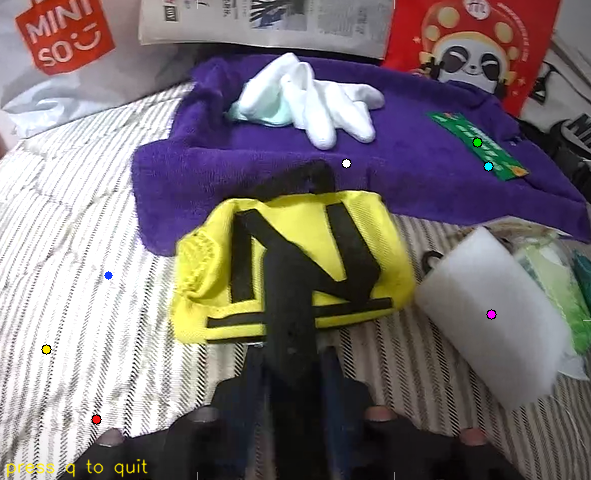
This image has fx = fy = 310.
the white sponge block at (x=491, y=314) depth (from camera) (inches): 4.3
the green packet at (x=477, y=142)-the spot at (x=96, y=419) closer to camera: spot at (x=96, y=419)
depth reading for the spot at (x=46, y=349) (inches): 4.3
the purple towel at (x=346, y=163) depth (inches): 6.3
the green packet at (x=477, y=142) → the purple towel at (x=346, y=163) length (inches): 8.2
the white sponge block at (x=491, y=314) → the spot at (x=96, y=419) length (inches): 6.9
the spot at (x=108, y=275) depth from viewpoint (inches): 5.6
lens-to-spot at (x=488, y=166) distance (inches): 9.8
